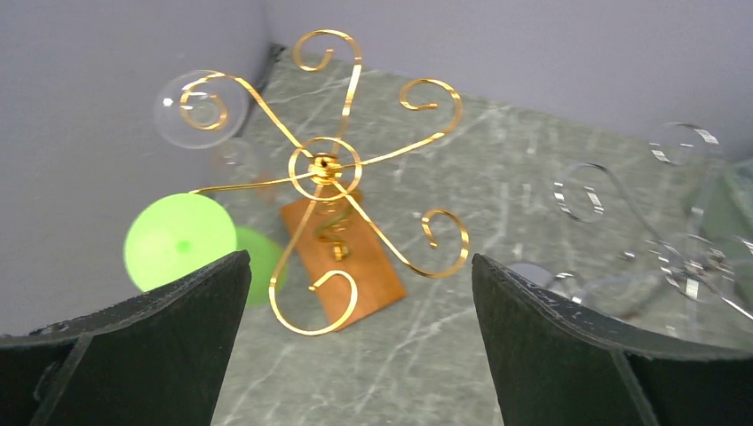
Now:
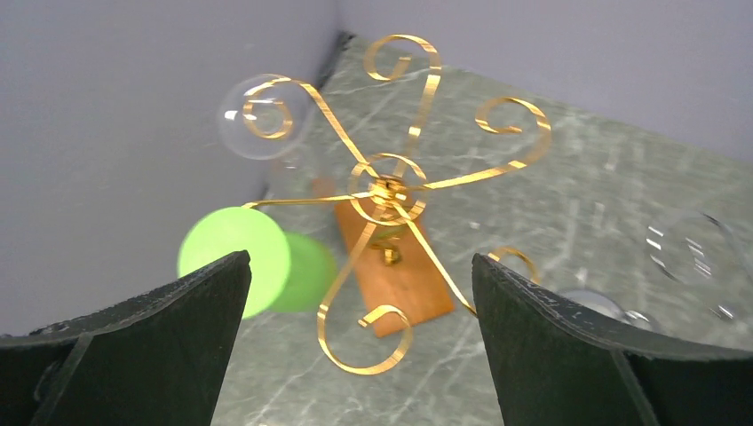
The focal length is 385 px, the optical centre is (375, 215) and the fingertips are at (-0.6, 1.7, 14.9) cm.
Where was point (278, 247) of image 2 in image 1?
[225, 230]
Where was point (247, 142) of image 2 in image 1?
[183, 132]
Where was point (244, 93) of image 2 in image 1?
[180, 88]
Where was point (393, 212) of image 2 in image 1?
[332, 189]
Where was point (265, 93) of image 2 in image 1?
[200, 88]
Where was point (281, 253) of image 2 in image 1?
[228, 236]
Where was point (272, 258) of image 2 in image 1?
[221, 244]
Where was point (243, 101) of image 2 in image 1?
[179, 95]
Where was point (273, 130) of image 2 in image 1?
[209, 122]
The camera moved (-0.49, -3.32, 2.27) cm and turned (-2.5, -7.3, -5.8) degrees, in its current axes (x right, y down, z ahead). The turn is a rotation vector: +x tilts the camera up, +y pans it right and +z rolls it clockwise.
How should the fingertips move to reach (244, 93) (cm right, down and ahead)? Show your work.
Same point in image 1: (180, 88)
Lens distortion: small
Without the rotation = (180, 88) rotated by (2.5, 7.3, 5.8) degrees = (249, 60)
Shift in y = 60 − 93 = -33 px
Pixels from centre = 60 − 215 = -155 px
Depth = (focal length × move down − pixels from centre × move ahead) / shift = (385 × (-3.32) − (-155) × 2.27) / (-33) = (-1278.2 − (-351.85)) / (-33) = -926.35 / (-33) = 28.1 cm
Right of the camera = (x − centre x) × depth / focal length = (244 − 375) × 28.1 / 385 = -9.6 cm
Down from the camera = (y − centre y) × depth / focal length = (93 − 215) × 28.1 / 385 = -8.9 cm
From the fingertips = (right, down, depth) − fingertips = (-9.6, -8.9, 28.1) − (-0.6, 1.7, 14.9) = (-9.0, -10.6, 13.2) cm
Between the fingers? no
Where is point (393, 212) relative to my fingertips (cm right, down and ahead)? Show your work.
Same point in image 1: (332, 189)
Lens distortion: small
Without the rotation = (332, 189) rotated by (2.5, 7.3, 5.8) degrees = (385, 171)
Shift in y = 171 − 212 = -41 px
Pixels from centre = 171 − 215 = -44 px
Depth = (focal length × move down − pixels from centre × move ahead) / shift = (385 × (-3.32) − (-44) × 2.27) / (-41) = (-1278.2 − (-99.88)) / (-41) = -1178.32 / (-41) = 28.7 cm
Right of the camera = (x − centre x) × depth / focal length = (393 − 375) × 28.7 / 385 = 1.3 cm
Down from the camera = (y − centre y) × depth / focal length = (212 − 215) × 28.7 / 385 = -0.2 cm
From the fingertips = (right, down, depth) − fingertips = (1.3, -0.2, 28.7) − (-0.6, 1.7, 14.9) = (1.9, -1.9, 13.8) cm
Between the fingers? no
